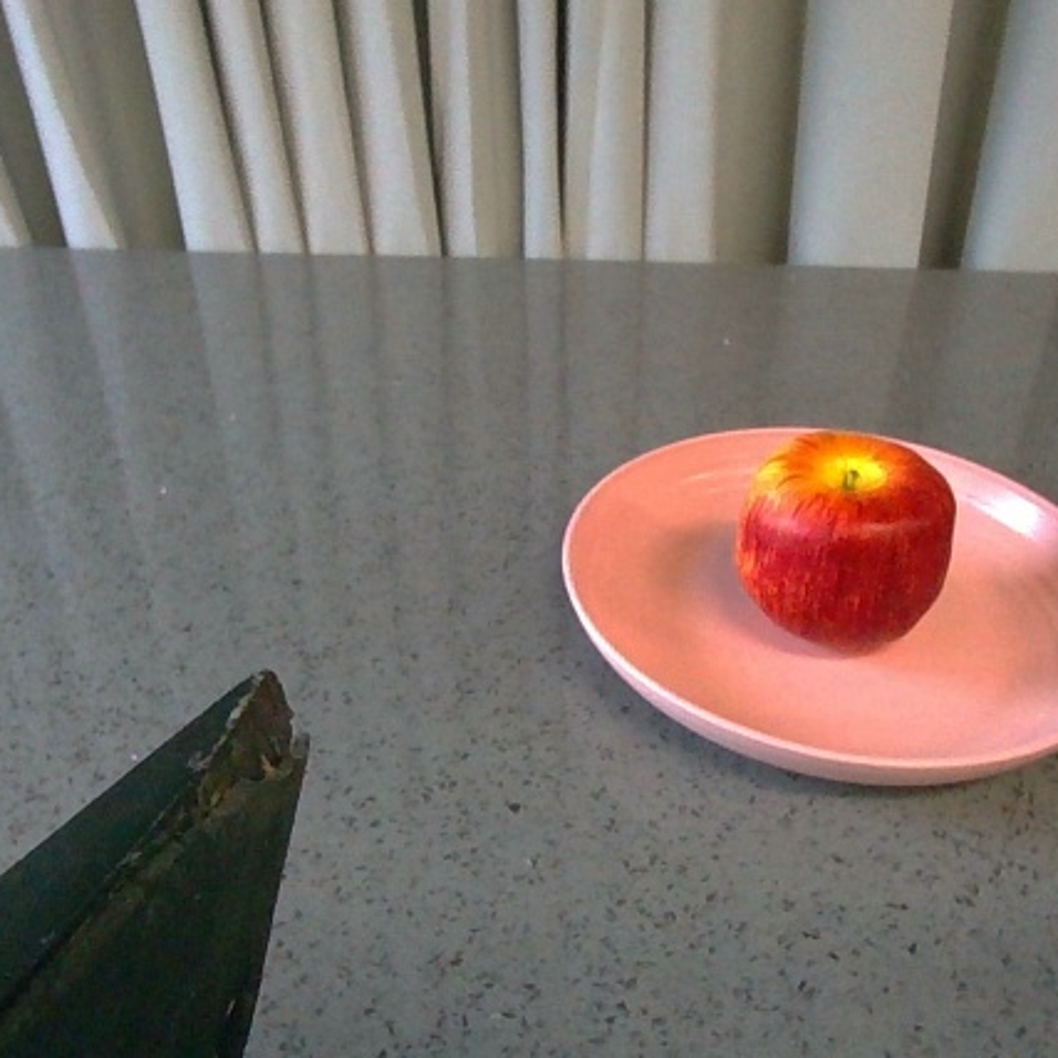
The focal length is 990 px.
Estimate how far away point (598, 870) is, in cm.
26.1
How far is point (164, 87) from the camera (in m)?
0.67
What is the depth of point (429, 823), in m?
0.27
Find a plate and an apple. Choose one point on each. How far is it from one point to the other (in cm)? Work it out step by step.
Plate: at (1027, 650), depth ≈ 33.3 cm
Apple: at (851, 514), depth ≈ 30.4 cm
Offset across the image ≈ 8.3 cm
Depth offset = 33.3 - 30.4 = 2.9 cm
Total distance = √(offset across the image² + depth offset²) = √(8.3² + 2.9²) = 8.8 cm
